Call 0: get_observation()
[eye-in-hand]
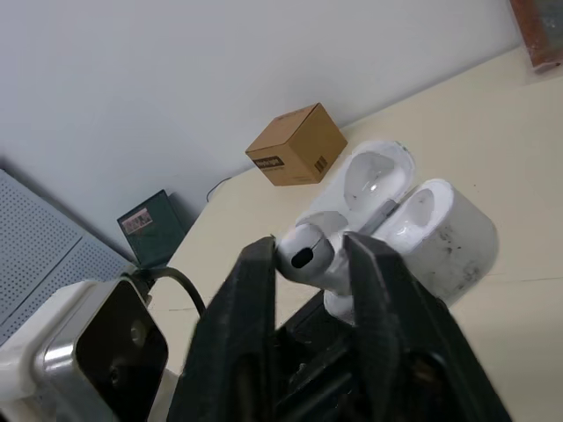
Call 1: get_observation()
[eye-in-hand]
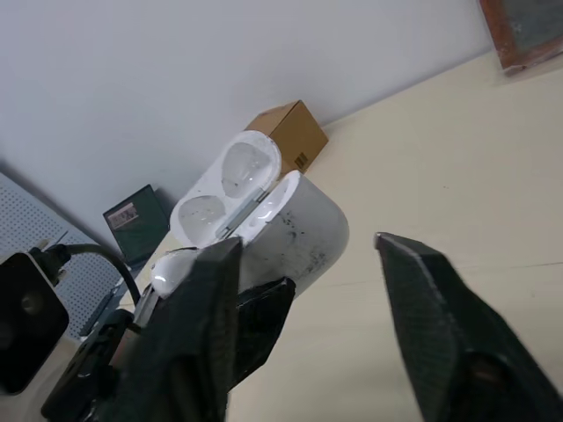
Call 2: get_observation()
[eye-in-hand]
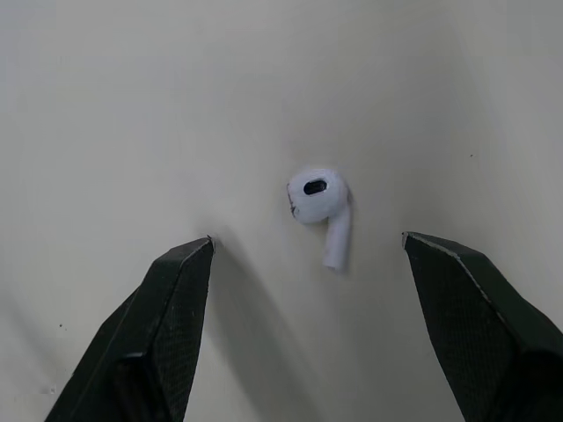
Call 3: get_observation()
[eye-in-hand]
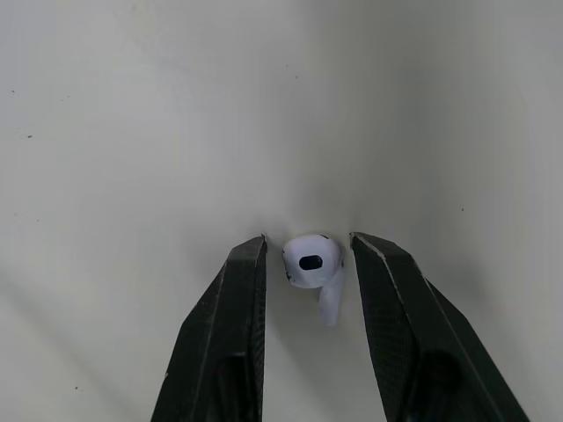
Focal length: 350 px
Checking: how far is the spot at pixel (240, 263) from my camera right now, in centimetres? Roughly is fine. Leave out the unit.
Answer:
8
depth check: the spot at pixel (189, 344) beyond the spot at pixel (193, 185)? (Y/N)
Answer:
N
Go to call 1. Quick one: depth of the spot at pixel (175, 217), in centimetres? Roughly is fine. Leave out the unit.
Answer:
15
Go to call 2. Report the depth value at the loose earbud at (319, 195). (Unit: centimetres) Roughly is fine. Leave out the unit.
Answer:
10
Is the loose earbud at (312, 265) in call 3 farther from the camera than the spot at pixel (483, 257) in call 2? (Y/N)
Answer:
Y
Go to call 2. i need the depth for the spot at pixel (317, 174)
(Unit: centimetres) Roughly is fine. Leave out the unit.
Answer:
10
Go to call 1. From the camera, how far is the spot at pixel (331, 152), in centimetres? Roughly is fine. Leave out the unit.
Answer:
62
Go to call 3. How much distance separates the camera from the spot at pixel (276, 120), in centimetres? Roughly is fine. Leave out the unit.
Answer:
9
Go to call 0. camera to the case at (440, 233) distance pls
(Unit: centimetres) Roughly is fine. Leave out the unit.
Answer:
9
